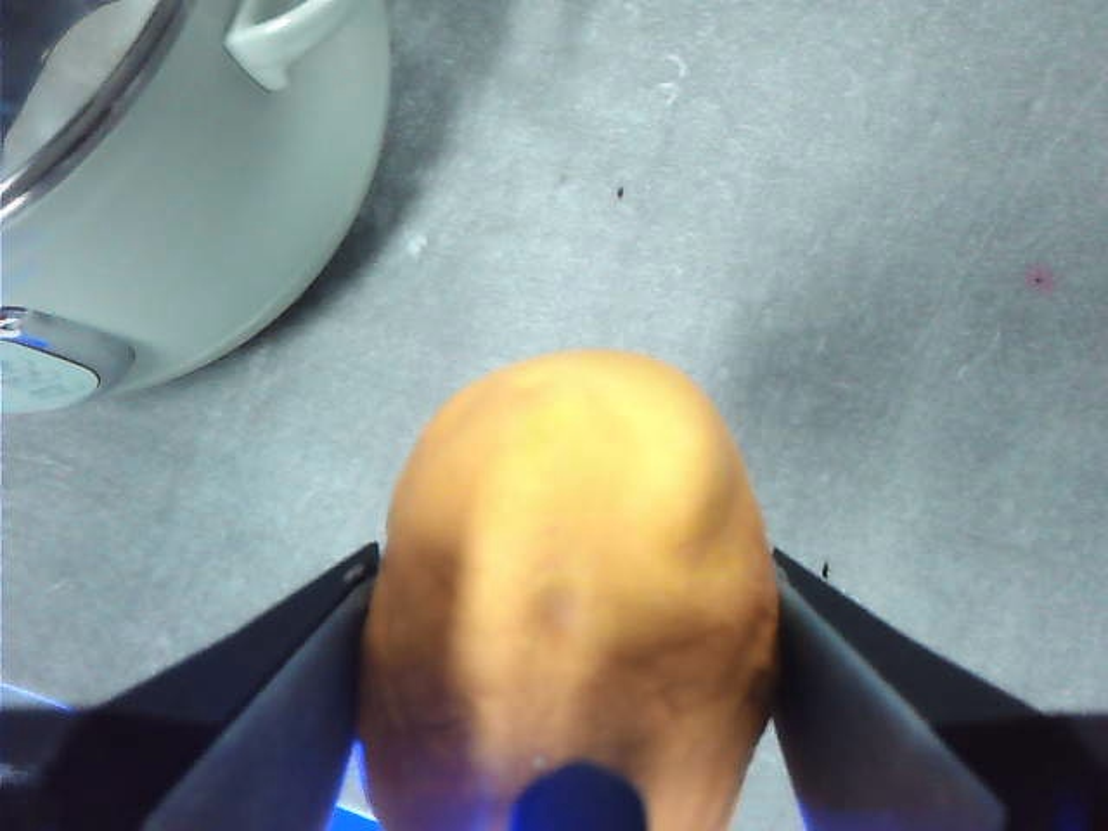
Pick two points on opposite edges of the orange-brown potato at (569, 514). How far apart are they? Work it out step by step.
Real span ≈ 5.3 cm
Endpoints: (569, 352), (569, 762)
Span in the image = 762 − 352 = 410 px
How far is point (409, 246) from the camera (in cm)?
32.6
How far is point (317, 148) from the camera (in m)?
0.263
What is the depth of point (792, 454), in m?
0.292
